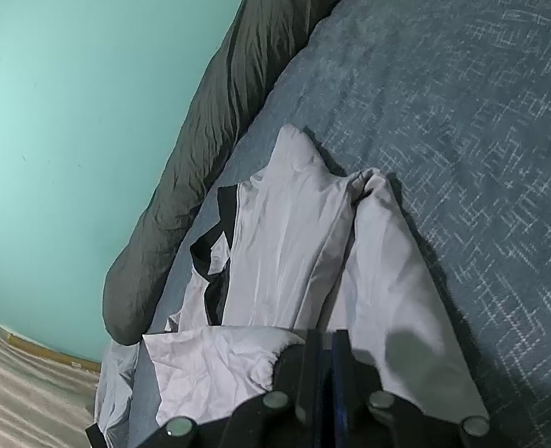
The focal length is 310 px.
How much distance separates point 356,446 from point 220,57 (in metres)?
0.985

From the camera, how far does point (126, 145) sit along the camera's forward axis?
1108mm

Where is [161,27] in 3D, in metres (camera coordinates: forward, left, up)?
(0.900, 0.440, 0.719)

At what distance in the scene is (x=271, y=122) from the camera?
649 millimetres

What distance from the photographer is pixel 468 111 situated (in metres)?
0.170

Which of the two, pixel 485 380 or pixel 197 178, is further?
pixel 197 178

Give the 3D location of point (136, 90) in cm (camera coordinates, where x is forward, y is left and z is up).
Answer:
(100.9, 54.1, 51.1)

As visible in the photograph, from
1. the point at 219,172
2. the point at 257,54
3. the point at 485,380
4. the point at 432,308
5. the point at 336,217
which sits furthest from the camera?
the point at 219,172

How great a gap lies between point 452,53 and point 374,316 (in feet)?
0.760

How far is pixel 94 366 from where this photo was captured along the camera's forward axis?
1720 mm

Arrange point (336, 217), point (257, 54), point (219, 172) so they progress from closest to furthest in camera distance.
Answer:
point (336, 217) → point (257, 54) → point (219, 172)

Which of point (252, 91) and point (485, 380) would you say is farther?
point (252, 91)

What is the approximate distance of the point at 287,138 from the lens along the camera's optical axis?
0.390 metres

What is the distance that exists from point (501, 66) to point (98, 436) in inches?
25.99

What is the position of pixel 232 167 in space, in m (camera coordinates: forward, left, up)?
(0.801, 0.114, 0.148)

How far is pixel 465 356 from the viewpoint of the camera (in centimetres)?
11.1

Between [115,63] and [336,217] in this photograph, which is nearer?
[336,217]

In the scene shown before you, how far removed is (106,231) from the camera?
1.275 meters

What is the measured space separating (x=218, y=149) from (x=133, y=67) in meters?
0.534

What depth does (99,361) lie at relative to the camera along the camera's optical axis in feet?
5.692

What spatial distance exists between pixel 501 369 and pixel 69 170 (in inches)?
58.02

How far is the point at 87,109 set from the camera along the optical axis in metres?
1.008

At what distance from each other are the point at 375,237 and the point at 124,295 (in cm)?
118.6
